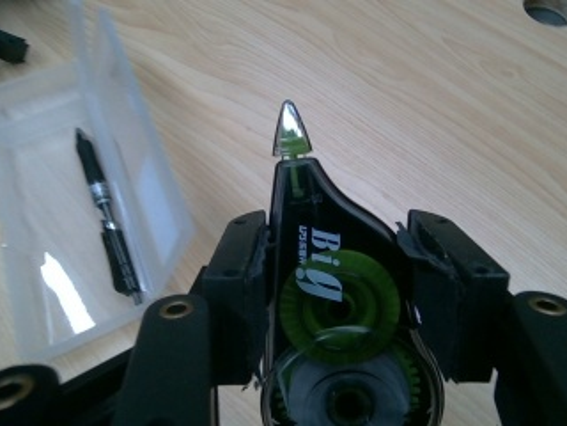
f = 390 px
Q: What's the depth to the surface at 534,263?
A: 233 mm
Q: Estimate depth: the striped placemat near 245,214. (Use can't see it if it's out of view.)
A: can't see it
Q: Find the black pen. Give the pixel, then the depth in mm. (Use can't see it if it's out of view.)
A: 107,217, 260 mm
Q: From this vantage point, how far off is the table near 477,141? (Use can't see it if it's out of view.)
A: 275 mm
